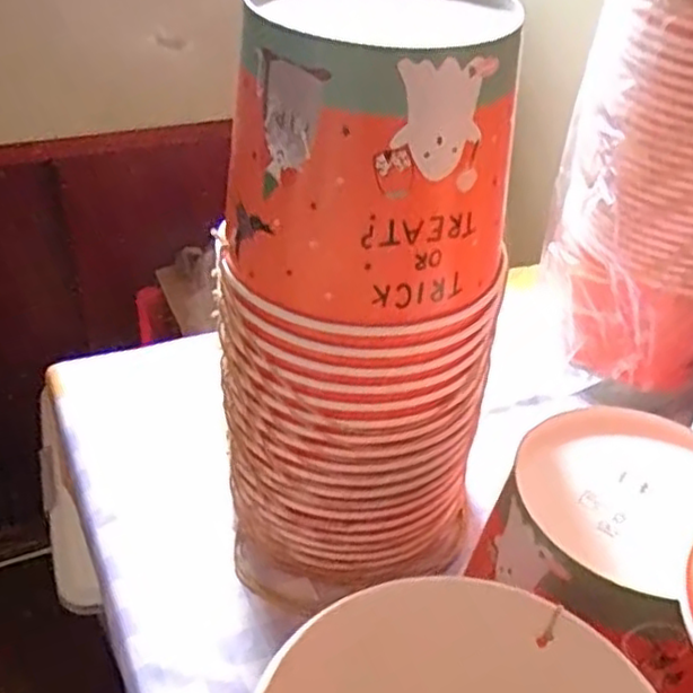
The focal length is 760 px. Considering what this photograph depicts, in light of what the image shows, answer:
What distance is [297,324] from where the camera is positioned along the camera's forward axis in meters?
0.393

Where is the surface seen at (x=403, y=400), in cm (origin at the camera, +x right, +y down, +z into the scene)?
(3.2, 3.0, 42.2)

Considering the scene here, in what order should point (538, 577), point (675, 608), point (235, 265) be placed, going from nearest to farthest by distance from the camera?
point (675, 608) → point (538, 577) → point (235, 265)

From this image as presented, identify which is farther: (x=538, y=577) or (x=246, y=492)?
(x=246, y=492)

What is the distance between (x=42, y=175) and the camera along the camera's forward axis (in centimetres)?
105.3

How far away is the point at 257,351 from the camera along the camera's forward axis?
1.372 ft

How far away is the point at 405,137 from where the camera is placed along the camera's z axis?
1.100 ft

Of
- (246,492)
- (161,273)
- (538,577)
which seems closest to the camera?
(538,577)

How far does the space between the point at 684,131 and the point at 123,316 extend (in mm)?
958

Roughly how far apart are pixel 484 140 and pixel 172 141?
0.800 metres

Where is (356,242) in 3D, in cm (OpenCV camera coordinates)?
(0.5, -4.9, 36.2)

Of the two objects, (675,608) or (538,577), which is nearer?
(675,608)

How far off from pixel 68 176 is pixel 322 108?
0.834 metres

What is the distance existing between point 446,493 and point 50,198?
2.710 feet

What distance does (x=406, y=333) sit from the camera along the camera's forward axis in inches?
15.52

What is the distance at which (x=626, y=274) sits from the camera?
57.4 centimetres

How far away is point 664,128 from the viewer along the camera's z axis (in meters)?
0.501

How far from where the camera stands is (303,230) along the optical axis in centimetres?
36.5

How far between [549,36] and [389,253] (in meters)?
0.937

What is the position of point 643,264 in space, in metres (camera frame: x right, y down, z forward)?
(0.219, -0.060, 0.564)

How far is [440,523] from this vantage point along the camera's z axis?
1.646 ft

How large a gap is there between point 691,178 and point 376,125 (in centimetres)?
28.8

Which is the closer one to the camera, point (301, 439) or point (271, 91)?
point (271, 91)
